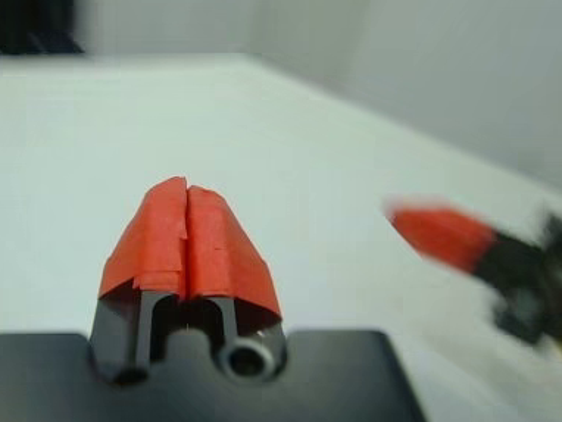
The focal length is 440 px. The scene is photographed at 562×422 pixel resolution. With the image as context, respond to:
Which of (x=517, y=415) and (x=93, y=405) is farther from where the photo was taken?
(x=517, y=415)

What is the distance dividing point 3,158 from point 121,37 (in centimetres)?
256.6

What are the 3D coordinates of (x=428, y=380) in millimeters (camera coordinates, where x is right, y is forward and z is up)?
(94, 309, -110)

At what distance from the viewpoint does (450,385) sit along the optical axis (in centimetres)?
31.2

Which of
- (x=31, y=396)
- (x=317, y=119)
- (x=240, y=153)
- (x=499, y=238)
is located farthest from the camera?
(x=317, y=119)

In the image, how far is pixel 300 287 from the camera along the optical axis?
35.1 centimetres

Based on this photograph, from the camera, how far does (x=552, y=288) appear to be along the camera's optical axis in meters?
0.277

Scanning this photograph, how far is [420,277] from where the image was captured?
1.396 ft

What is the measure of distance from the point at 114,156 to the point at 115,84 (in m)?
0.273

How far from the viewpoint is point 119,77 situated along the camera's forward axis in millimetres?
708

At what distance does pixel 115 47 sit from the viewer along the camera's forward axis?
8.631 ft

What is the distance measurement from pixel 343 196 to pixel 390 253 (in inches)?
4.40

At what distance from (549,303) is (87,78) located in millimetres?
637

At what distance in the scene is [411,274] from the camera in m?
0.427

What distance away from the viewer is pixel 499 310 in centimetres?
29.8

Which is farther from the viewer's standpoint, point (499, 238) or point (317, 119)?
point (317, 119)

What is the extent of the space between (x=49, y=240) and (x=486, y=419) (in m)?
0.308

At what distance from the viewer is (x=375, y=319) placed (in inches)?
13.71

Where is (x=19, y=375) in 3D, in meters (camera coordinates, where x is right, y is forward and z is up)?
(-0.031, 0.047, -0.020)

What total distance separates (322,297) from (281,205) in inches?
5.59

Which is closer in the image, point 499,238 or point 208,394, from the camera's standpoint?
point 208,394

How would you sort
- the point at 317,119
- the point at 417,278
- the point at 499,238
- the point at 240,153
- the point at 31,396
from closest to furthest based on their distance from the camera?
the point at 31,396, the point at 499,238, the point at 417,278, the point at 240,153, the point at 317,119

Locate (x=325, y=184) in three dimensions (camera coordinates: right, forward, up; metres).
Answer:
(0.052, 0.555, 0.031)
